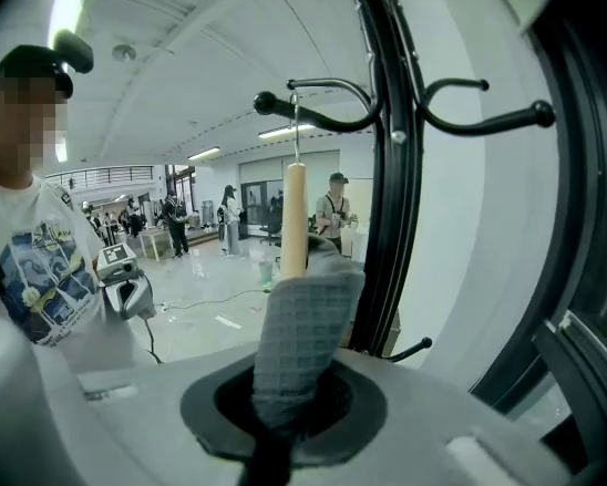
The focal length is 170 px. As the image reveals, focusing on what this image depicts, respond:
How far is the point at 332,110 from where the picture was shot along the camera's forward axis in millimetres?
2540

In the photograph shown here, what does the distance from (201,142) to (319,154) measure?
3045 millimetres

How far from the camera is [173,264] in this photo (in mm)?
3152

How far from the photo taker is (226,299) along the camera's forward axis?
6.908 feet

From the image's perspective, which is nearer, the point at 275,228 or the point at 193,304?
the point at 193,304

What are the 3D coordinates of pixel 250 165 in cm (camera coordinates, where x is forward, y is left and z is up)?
(492.9, 163.5, 248.4)

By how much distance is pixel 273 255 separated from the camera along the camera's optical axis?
378.7 cm

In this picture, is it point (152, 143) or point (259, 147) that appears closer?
point (152, 143)

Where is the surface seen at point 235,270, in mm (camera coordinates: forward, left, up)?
(2971, 1283, -518)

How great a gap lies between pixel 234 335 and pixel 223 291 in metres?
0.954

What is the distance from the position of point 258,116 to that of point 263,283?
9.975ft

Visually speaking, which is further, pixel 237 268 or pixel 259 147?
pixel 259 147

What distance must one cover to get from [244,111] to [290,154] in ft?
6.729

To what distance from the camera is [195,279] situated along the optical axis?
8.431 ft

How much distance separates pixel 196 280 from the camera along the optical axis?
254.9cm

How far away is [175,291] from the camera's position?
7.098ft

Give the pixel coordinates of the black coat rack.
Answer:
(394, 150)

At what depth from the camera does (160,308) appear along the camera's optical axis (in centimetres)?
173.6
